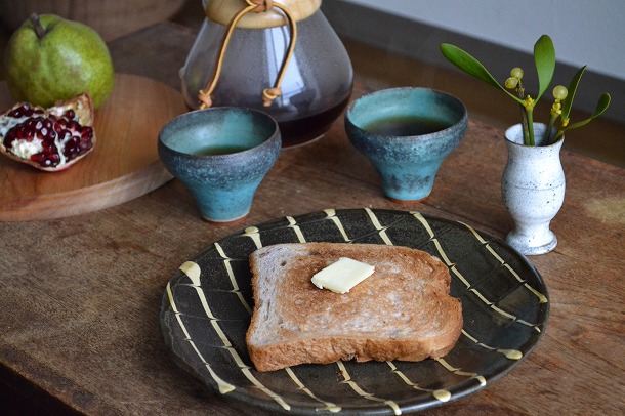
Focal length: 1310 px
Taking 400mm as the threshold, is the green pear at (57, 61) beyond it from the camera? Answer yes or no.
yes

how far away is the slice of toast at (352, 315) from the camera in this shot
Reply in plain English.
Estimated at 791mm.

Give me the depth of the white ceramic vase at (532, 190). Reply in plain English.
It's 861mm away.

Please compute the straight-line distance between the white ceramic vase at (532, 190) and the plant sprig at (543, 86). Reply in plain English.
About 70mm.

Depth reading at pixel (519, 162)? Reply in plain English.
Depth: 859mm.

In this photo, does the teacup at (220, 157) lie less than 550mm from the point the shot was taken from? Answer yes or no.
no

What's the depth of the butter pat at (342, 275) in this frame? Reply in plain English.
That's 812mm.

